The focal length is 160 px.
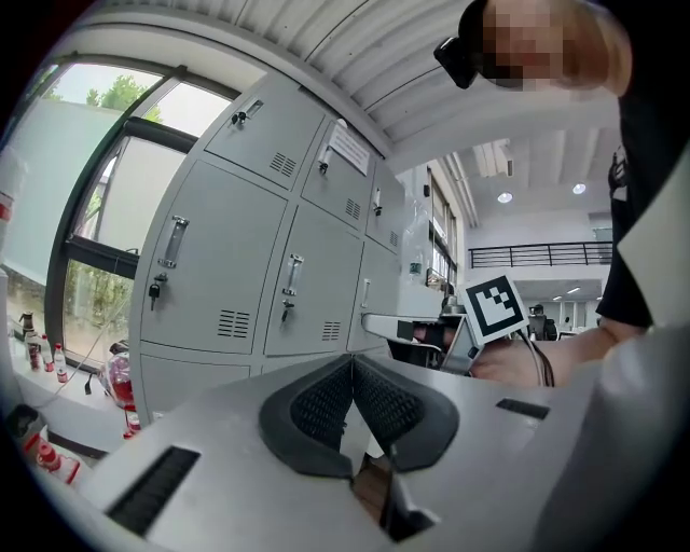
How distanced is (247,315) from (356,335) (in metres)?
0.39

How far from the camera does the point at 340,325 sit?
535mm

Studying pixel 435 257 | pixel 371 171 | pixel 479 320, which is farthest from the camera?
pixel 435 257

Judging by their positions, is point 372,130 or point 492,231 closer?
point 372,130

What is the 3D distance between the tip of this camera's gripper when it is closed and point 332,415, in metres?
0.05

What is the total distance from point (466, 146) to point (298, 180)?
1680 millimetres

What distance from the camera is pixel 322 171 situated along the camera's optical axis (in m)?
0.50

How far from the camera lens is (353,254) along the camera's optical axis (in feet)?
1.92

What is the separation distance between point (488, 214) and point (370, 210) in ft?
24.25

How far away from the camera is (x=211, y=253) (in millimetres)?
295

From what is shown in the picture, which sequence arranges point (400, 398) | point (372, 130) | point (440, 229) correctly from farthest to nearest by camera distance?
point (440, 229) > point (372, 130) > point (400, 398)

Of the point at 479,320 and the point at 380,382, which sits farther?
the point at 479,320

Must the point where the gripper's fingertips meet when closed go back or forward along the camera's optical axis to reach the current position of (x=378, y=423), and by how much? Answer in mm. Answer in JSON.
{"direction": "back", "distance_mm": 37}

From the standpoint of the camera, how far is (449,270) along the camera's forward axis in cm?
439.3

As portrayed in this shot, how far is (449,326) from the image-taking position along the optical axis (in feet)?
0.51

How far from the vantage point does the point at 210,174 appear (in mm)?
277

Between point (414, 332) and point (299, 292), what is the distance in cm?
34.0

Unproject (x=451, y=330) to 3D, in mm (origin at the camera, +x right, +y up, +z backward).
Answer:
(114, -60, -155)

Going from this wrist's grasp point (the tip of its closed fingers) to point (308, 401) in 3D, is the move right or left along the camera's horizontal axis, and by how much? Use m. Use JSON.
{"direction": "left", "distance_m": 0.026}

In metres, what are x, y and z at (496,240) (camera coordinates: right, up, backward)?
(5.729, 1.320, -4.864)

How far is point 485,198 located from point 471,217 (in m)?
0.94

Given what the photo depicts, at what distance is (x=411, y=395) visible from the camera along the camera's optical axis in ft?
0.20

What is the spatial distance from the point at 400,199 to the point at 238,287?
2.894 feet

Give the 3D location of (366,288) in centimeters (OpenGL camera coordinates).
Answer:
(7.5, -5.1, -62.6)

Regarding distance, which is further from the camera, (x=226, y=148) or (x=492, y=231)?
(x=492, y=231)

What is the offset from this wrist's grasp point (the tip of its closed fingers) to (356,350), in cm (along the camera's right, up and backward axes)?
(2.8, -23.4, -47.3)

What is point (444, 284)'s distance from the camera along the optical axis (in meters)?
2.26
